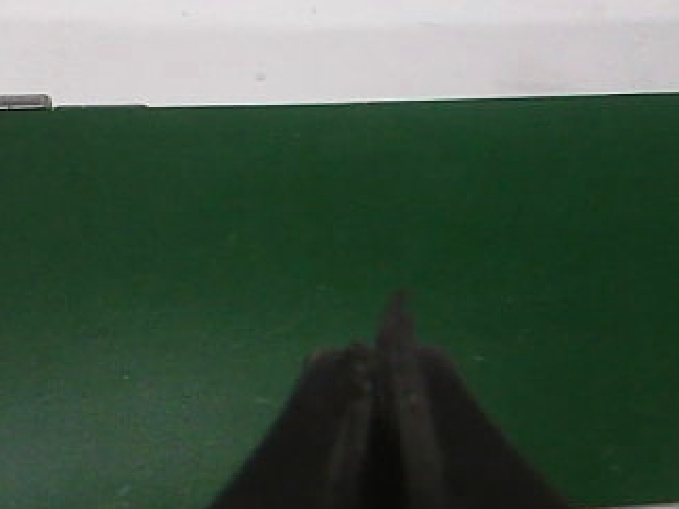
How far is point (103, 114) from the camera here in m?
0.369

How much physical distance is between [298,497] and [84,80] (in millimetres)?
389

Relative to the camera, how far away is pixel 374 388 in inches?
4.47

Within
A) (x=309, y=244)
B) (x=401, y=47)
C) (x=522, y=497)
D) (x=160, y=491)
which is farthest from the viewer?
(x=401, y=47)

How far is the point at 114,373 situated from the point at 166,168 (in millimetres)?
74

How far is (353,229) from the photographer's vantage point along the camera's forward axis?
0.362 metres

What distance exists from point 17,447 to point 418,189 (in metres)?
0.157

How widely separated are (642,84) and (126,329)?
0.861 ft

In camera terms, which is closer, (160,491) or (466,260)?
(160,491)

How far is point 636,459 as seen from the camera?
1.116 feet

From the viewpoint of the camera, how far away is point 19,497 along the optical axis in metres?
0.325

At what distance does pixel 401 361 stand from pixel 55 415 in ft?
0.797

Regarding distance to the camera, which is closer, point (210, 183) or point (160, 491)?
point (160, 491)

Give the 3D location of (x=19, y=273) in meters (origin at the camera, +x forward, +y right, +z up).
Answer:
(0.349, -0.107, -0.006)

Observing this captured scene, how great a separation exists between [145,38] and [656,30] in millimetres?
237

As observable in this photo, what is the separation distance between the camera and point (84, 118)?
36.8cm

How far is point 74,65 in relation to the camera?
0.447 m

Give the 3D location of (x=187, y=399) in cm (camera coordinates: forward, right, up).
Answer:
(33.9, -4.9, -4.6)

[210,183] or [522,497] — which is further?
[210,183]

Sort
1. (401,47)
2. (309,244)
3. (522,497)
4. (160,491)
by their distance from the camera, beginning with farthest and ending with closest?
(401,47), (309,244), (160,491), (522,497)

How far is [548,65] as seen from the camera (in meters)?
0.465

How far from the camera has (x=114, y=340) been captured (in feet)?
1.128

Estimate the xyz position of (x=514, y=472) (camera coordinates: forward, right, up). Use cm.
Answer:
(8.7, 1.5, -1.8)
